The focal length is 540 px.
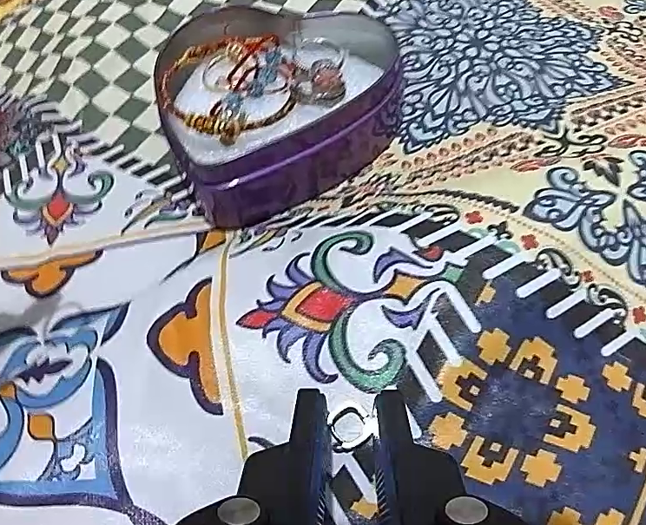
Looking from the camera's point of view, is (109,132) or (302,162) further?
(109,132)

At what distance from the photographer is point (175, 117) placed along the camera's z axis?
0.624 ft

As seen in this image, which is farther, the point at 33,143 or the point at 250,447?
the point at 33,143

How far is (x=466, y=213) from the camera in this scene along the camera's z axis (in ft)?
0.488

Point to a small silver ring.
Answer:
(348, 427)

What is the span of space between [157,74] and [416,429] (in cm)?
16.9

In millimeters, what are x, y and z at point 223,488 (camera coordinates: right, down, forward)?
(-22, 50, 110)

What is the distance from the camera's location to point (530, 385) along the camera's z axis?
0.407ft

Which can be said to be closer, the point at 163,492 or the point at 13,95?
the point at 163,492

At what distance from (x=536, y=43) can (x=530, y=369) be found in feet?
0.551

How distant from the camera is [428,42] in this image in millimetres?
233

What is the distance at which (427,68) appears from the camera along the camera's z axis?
0.744 feet

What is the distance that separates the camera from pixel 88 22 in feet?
0.849

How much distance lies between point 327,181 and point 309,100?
0.104 ft

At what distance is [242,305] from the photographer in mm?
139

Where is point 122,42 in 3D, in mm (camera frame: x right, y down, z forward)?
(-105, -116, 251)

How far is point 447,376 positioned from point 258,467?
55 mm

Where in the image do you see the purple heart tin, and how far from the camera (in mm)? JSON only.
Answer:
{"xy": [300, 154], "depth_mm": 179}

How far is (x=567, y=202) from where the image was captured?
0.484ft
